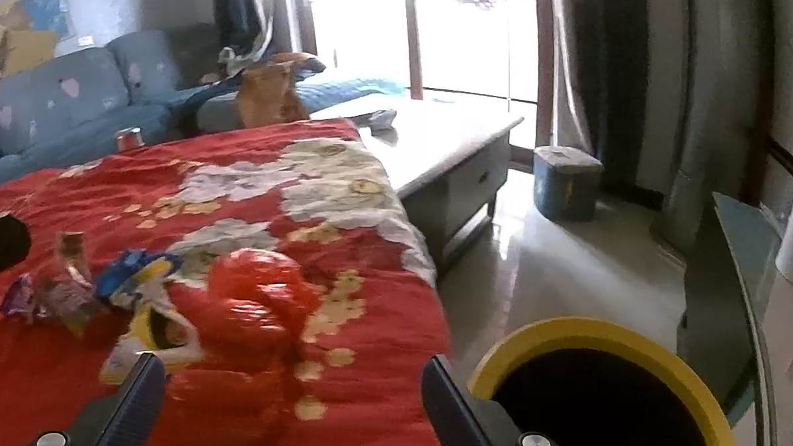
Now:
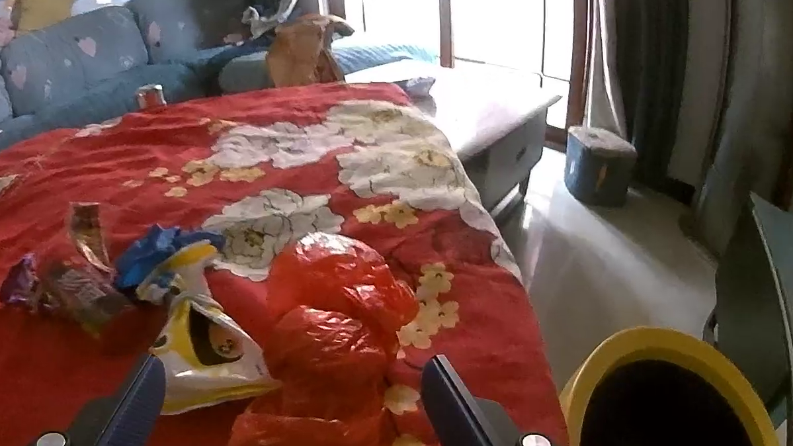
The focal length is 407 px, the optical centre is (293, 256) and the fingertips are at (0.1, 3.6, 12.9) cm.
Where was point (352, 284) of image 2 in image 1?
[267, 283]
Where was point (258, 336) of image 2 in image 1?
[198, 325]
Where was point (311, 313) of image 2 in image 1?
[231, 302]
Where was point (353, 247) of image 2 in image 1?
[272, 257]
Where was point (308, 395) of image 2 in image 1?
[223, 358]
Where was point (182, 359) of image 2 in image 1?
[142, 343]
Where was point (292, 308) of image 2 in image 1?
[218, 300]
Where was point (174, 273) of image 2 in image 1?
[140, 283]
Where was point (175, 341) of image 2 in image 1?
[137, 330]
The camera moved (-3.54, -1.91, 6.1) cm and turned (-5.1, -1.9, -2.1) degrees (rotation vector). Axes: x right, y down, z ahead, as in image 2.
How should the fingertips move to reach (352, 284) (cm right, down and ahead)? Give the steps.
Same point in image 1: (267, 283)
Lens distortion: small
With the camera's turn undone = (267, 283) rotated by (5.1, 1.9, 2.1) degrees = (280, 246)
Shift in x = 280 - 352 = -72 px
Pixels from centre = 280 - 293 = -13 px
Depth = (focal length × move right - pixels from centre × move ahead) / shift = (407 × (-3.54) - (-13) × 6.1) / (-72) = (-1440.78 - (-79.3)) / (-72) = -1361.48 / (-72) = 18.9 cm
Right of the camera = (x - centre x) × depth / focal length = (352 - 293) × 18.9 / 407 = 2.7 cm
Down from the camera = (y - centre y) × depth / focal length = (284 - 256) × 18.9 / 407 = 1.3 cm
Offset = (right, down, depth) - fingertips = (2.7, 1.3, 18.9) - (0.1, 3.6, 12.9) = (2.6, -2.3, 6.0) cm
Would closing now pinch that exact spot? no
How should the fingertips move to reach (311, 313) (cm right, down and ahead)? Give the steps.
Same point in image 1: (231, 302)
Lens distortion: small
With the camera's turn undone = (231, 302) rotated by (5.1, 1.9, 2.1) degrees = (244, 263)
Shift in x = 244 - 311 = -67 px
Pixels from centre = 244 - 293 = -49 px
Depth = (focal length × move right - pixels from centre × move ahead) / shift = (407 × (-3.54) - (-49) × 6.1) / (-67) = (-1440.78 - (-298.9)) / (-67) = -1141.88 / (-67) = 17.0 cm
Right of the camera = (x - centre x) × depth / focal length = (311 - 293) × 17.0 / 407 = 0.8 cm
Down from the camera = (y - centre y) × depth / focal length = (313 - 256) × 17.0 / 407 = 2.4 cm
Offset = (right, down, depth) - fingertips = (0.8, 2.4, 17.0) - (0.1, 3.6, 12.9) = (0.7, -1.2, 4.1) cm
Would closing now pinch that exact spot? no
